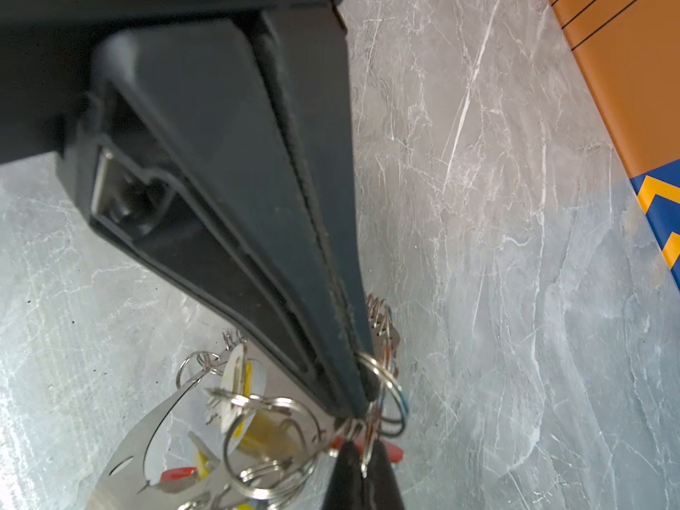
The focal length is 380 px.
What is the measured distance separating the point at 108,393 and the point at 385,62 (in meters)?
0.345

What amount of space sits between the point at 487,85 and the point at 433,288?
247 mm

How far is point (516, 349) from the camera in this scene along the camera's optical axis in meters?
0.357

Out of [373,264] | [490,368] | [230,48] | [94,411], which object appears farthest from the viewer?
[490,368]

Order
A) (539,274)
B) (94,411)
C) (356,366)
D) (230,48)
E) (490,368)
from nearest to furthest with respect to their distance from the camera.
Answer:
1. (230,48)
2. (356,366)
3. (94,411)
4. (490,368)
5. (539,274)

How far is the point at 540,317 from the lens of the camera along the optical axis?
1.241 feet

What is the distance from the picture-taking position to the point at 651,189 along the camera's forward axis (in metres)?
0.513

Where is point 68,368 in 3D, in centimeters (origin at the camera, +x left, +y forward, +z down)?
(15.6, 23.0, 6.1)

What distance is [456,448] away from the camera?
0.311 metres

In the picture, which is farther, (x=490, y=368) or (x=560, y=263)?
(x=560, y=263)

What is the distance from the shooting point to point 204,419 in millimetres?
249

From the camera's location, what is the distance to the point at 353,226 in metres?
0.080

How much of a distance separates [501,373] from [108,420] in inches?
12.10

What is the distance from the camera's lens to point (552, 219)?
0.417 metres

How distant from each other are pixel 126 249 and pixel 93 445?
188 mm

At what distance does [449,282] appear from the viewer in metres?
0.344

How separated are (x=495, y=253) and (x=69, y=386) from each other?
351 mm

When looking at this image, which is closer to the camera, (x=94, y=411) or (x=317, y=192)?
(x=317, y=192)

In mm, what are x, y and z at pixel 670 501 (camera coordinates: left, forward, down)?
(-359, 393, 249)

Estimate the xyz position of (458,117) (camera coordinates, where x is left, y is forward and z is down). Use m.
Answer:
(-0.128, 0.395, -0.140)

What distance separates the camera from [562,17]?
54.3cm

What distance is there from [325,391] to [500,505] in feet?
1.030

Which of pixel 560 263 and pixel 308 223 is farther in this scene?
pixel 560 263
